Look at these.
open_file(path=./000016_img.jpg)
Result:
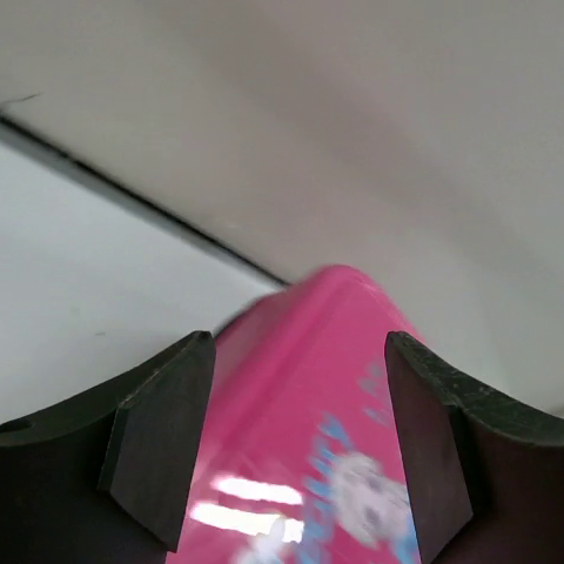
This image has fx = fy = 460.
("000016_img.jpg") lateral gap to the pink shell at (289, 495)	Left 1 cm.
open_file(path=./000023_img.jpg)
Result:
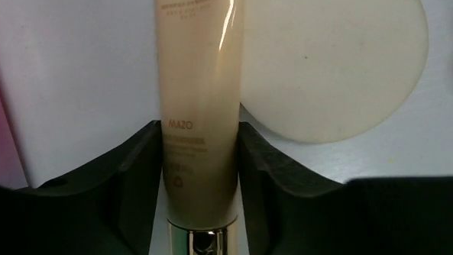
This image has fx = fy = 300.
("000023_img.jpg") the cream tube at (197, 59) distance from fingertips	4 cm.
